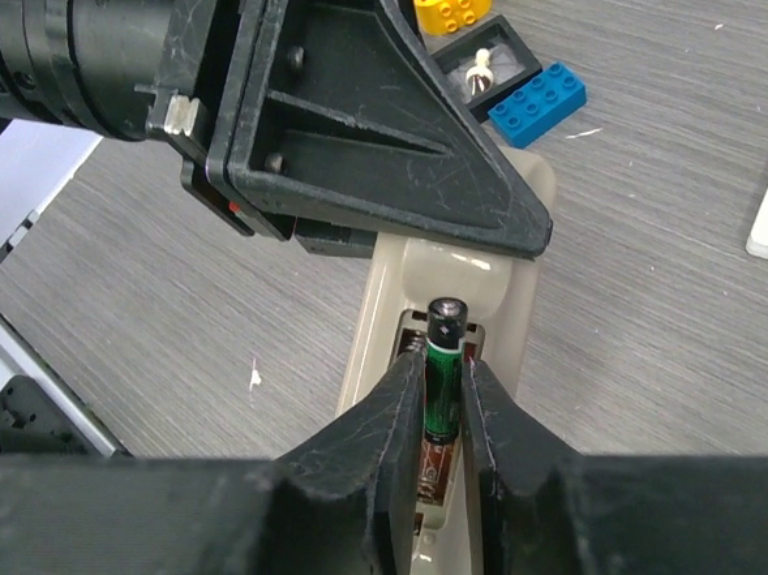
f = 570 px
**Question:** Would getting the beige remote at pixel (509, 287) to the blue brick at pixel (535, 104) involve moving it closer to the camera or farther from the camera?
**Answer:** farther

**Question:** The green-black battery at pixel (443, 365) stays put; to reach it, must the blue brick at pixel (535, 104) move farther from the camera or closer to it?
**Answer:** closer

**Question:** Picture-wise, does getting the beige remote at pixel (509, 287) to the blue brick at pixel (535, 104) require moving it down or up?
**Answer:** up

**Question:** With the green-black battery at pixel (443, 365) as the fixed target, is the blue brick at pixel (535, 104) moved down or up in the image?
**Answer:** down

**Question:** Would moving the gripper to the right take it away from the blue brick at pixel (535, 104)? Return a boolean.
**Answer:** false

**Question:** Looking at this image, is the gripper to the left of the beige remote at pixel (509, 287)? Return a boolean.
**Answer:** true

